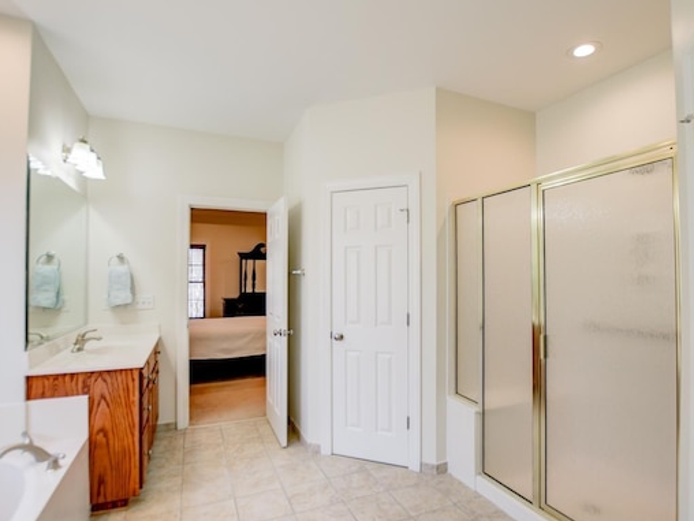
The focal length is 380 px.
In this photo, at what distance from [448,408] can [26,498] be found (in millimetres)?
2289

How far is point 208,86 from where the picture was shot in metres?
2.87

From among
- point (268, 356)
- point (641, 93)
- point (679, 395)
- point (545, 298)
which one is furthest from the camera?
point (268, 356)

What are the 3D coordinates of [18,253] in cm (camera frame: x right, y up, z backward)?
(-171, 3, -212)

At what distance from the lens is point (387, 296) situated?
2830mm

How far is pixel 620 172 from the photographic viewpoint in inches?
63.5

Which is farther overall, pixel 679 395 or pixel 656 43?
pixel 656 43

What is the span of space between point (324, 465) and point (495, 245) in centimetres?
198

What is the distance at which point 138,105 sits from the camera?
10.6 feet

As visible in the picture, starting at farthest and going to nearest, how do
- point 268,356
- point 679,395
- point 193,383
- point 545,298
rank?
point 193,383 > point 268,356 > point 545,298 > point 679,395

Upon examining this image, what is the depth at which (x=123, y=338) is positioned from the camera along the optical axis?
3.32 m

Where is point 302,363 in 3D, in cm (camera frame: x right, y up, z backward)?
(-37, -87, -324)

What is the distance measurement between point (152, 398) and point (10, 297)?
1.27 metres

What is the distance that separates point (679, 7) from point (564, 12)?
83 cm

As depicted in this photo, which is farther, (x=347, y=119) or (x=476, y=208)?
(x=347, y=119)

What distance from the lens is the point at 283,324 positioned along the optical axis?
3.14 metres

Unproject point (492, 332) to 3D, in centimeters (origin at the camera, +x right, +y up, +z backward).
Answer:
(93, -46, -237)

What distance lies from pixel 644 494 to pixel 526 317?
0.92 metres

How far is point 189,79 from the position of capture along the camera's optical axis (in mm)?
2782

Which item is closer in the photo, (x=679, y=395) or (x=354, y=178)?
(x=679, y=395)

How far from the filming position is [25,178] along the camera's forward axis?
2.15 metres

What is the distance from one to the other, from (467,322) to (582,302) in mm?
913

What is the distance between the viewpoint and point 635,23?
79.3 inches
